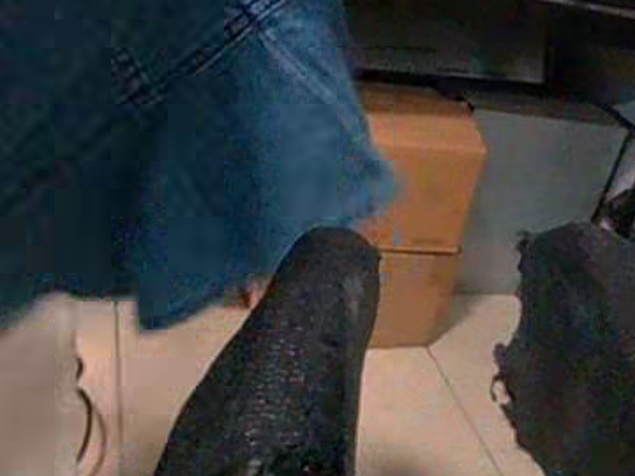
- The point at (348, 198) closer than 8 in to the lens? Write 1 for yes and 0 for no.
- 0
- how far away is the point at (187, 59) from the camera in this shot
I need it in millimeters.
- 280 mm
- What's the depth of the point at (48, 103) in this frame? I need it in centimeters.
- 24.9 cm
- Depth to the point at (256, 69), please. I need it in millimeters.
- 287 mm
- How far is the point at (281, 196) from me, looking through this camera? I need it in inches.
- 12.1 in
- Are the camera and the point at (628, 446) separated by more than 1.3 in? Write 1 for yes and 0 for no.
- 1
